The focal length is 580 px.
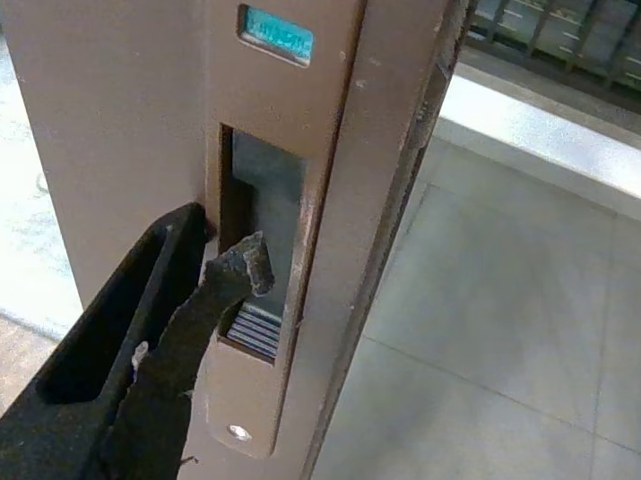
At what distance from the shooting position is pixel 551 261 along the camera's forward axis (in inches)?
58.79

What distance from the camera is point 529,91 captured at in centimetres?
160.0

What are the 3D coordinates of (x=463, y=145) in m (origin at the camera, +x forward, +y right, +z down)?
(1.709, 0.436, -0.288)

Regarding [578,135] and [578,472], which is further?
[578,135]

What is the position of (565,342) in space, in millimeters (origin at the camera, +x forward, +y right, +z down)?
(1348, 599, 253)

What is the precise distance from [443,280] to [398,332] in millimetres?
197

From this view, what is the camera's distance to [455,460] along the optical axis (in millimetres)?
1163

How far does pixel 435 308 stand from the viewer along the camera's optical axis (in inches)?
53.77

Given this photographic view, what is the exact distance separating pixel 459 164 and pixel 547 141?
0.306 meters

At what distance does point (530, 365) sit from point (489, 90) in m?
0.811

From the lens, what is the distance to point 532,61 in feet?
5.355

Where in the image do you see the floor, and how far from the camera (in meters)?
(505, 338), 1.339 meters

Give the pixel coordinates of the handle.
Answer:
(281, 193)

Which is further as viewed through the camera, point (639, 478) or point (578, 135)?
point (578, 135)

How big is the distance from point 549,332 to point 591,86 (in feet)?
2.522

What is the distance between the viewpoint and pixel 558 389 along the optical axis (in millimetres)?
1271

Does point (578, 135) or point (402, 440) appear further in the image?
point (578, 135)

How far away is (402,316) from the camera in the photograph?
1342mm

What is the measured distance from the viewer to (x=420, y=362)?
4.195 ft
